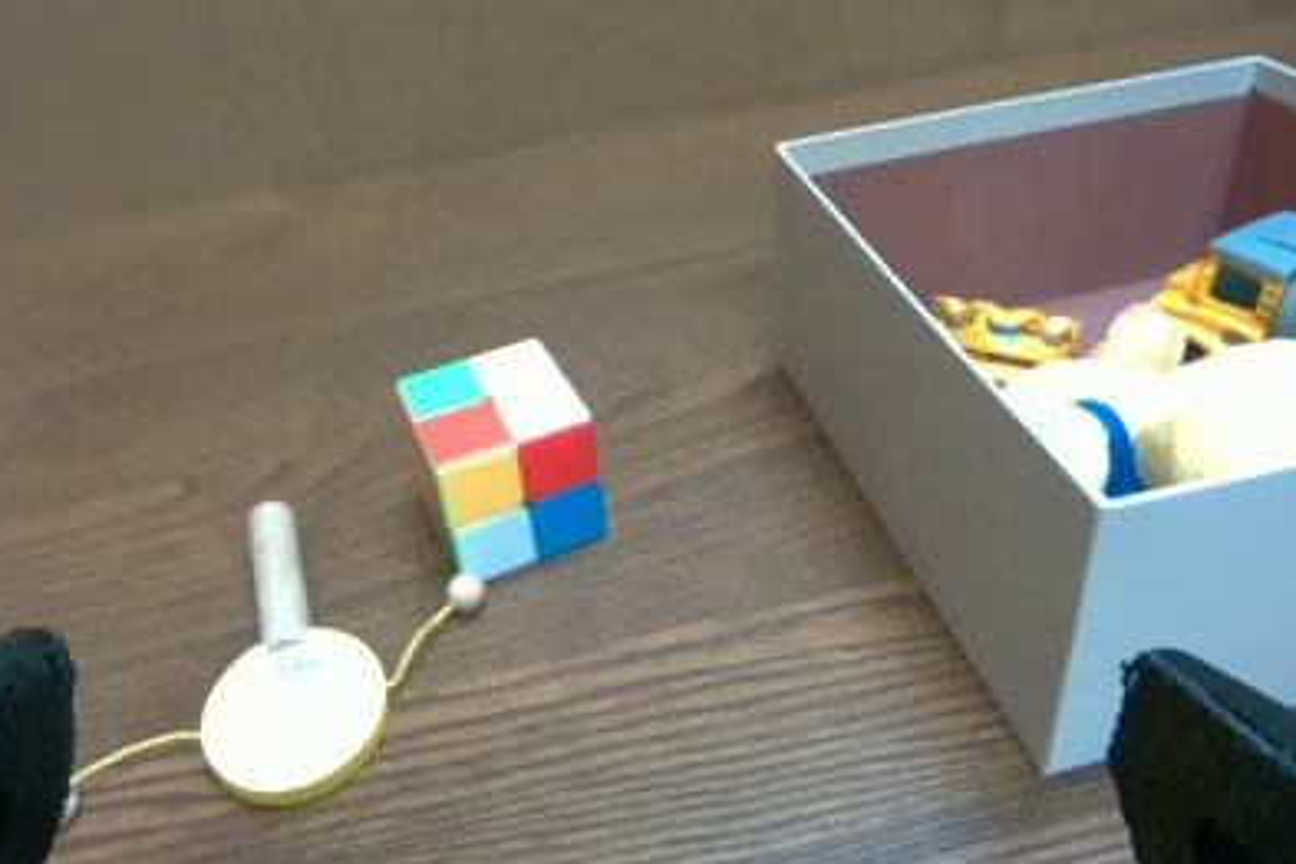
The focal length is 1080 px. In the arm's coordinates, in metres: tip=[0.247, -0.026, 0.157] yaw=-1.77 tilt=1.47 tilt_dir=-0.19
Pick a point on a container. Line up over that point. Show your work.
Container: pixel (1258, 572)
Going straight down, the gripper lands: below the picture
Error right in the picture: about 0.137 m
Error up in the picture: about 0.107 m
Picture right, in the arm's axes = (cos(yaw), sin(yaw)) = (cos(-1.77), sin(-1.77)) = (-0.198, -0.980)
Picture up, in the arm's axes = (-sin(yaw), cos(yaw)) = (0.980, -0.198)
Move = error right * picture right + error up * picture up = 0.137 * (-0.198, -0.980) + 0.107 * (0.980, -0.198) = (0.078, -0.155) m
Target = tip + move = (0.247, -0.026) + (0.078, -0.155) = (0.325, -0.181) m
Distance to move = sqrt(0.078^2 + (-0.155)^2) = 0.174 m
Lined up before the move (within 0.02 m)? 0.174 >= 0.02, so no
